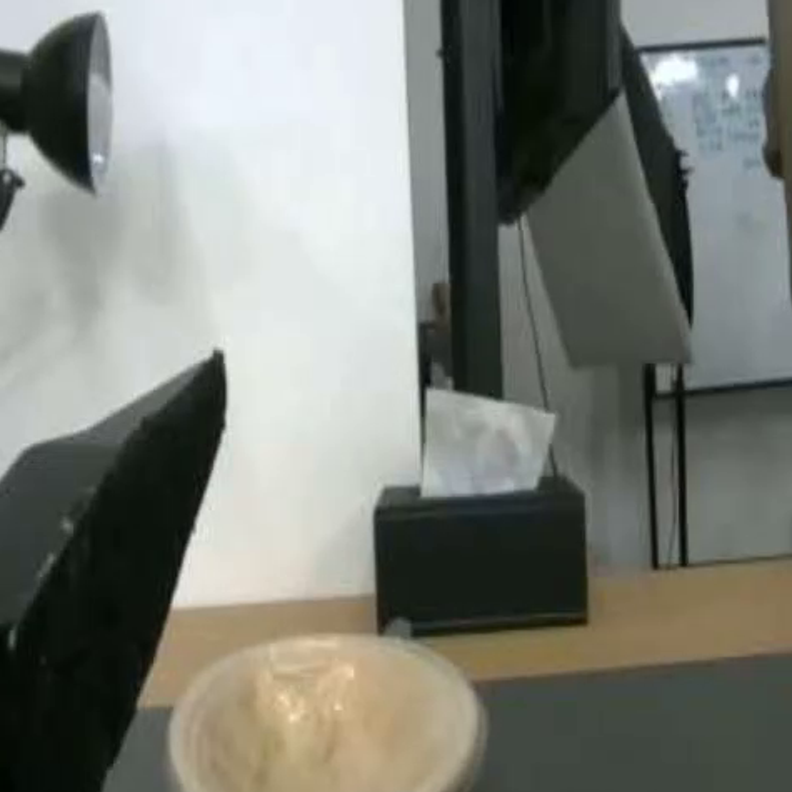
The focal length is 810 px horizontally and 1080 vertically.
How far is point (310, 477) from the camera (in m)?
0.920
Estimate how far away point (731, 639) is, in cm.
71.7
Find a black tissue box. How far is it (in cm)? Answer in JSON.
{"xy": [481, 554], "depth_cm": 75.1}
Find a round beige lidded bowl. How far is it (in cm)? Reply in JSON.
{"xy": [325, 759], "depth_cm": 47.1}
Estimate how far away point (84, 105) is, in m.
0.712
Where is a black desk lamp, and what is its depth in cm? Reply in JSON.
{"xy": [25, 92], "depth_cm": 70.4}
